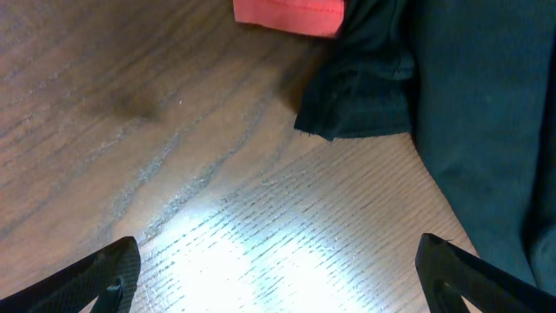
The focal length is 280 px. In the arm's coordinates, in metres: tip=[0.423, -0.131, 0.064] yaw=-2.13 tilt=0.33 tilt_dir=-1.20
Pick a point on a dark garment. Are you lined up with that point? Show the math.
Dark garment: at (481, 44)
Spot straight below the gripper: (250, 192)
Offset right in the picture ≈ 0.116 m
Offset up in the picture ≈ 0.083 m
Picture right, in the arm's axes = (cos(yaw), sin(yaw)) = (cos(-2.13), sin(-2.13)) = (-0.531, -0.848)
Picture up, in the arm's axes = (-sin(yaw), cos(yaw)) = (0.848, -0.531)
Move = offset right × picture right + offset up × picture up = 0.116 × (-0.531, -0.848) + 0.083 × (0.848, -0.531) = (0.009, -0.142) m
Goal = tip + move = (0.423, -0.131) + (0.009, -0.142) = (0.432, -0.273) m
Length of the move = √(0.009² + (-0.142)²) = 0.142 m
Lined up (within 0.02 m)? 0.142 ≥ 0.02, so no
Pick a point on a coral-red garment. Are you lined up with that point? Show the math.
Coral-red garment: at (311, 17)
Spot straight below the gripper: (250, 192)
Offset right in the picture ≈ 0.029 m
Offset up in the picture ≈ 0.095 m
Picture right, in the arm's axes = (cos(yaw), sin(yaw)) = (cos(-2.13), sin(-2.13)) = (-0.531, -0.848)
Picture up, in the arm's axes = (-sin(yaw), cos(yaw)) = (0.848, -0.531)
Move = offset right × picture right + offset up × picture up = 0.029 × (-0.531, -0.848) + 0.095 × (0.848, -0.531) = (0.065, -0.075) m
Goal = tip + move = (0.423, -0.131) + (0.065, -0.075) = (0.488, -0.206) m
Length of the move = √(0.065² + (-0.075)²) = 0.099 m
Lined up (within 0.02 m)? 0.099 ≥ 0.02, so no
